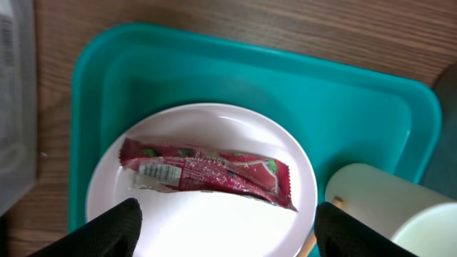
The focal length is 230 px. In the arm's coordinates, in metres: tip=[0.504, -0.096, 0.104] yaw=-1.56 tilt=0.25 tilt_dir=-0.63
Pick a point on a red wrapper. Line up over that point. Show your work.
Red wrapper: pixel (186, 168)
Going straight down, the gripper lands at: (209, 140)
Offset right in the picture ≈ -0.018 m
Offset up in the picture ≈ -0.010 m
Picture right, in the arm's axes = (cos(yaw), sin(yaw)) = (cos(-1.56), sin(-1.56)) = (0.011, -1.000)
Picture up, in the arm's axes = (-sin(yaw), cos(yaw)) = (1.000, 0.011)
Move = offset right × picture right + offset up × picture up = -0.018 × (0.011, -1.000) + (-0.010) × (1.000, 0.011) = (-0.010, 0.018) m
Target = tip + move = (0.504, -0.096) + (-0.010, 0.018) = (0.494, -0.078) m
Length of the move = √((-0.010)² + 0.018²) = 0.021 m
Lined up before the move (within 0.02 m)? 0.021 ≥ 0.02, so no
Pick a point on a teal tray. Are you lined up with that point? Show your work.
Teal tray: pixel (359, 114)
Going straight down, the gripper lands at: (209, 140)
Offset right in the picture ≈ 0.135 m
Offset up in the picture ≈ 0.018 m
Picture right, in the arm's axes = (cos(yaw), sin(yaw)) = (cos(-1.56), sin(-1.56)) = (0.011, -1.000)
Picture up, in the arm's axes = (-sin(yaw), cos(yaw)) = (1.000, 0.011)
Move = offset right × picture right + offset up × picture up = 0.135 × (0.011, -1.000) + 0.018 × (1.000, 0.011) = (0.019, -0.135) m
Target = tip + move = (0.504, -0.096) + (0.019, -0.135) = (0.523, -0.231) m
Length of the move = √(0.019² + (-0.135)²) = 0.136 m
Lined up (within 0.02 m)? 0.136 ≥ 0.02, so no
